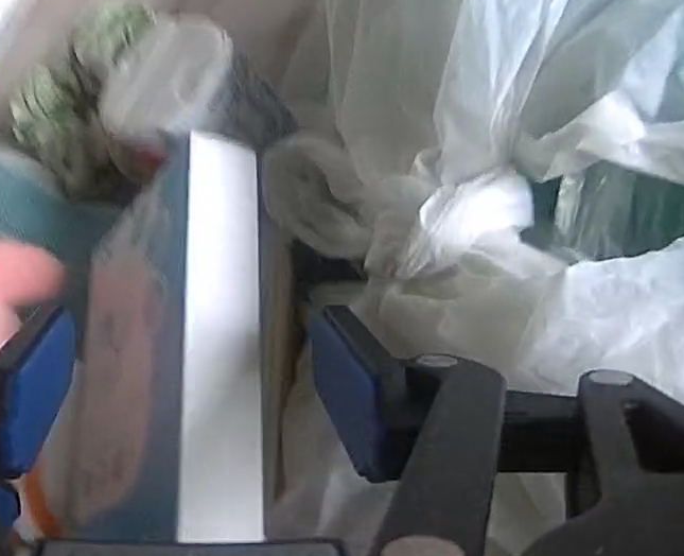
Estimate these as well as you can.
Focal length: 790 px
Given pixel x=401, y=431 and pixel x=668, y=109, return the one farther from the camera.
Pixel x=668, y=109 is the more distant one.
Given pixel x=110, y=25 and pixel x=670, y=34, return the one farther from the camera.
Pixel x=110, y=25 is the more distant one.
Under 0.07 metres from the camera, pixel x=581, y=186? (yes/no)
no
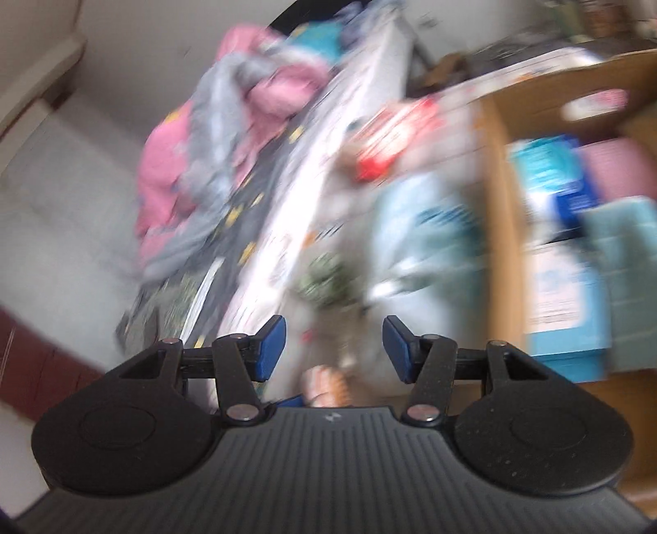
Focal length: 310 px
Given pixel x=542, y=231 and pixel x=111, y=72, return the one farther from the camera.
Pixel x=111, y=72 is the more distant one.
Given pixel x=262, y=215 and pixel x=203, y=391, return the one farther from the camera.
Pixel x=262, y=215 is the more distant one.
Under 0.9 metres from the camera, pixel x=405, y=49? (yes/no)
no
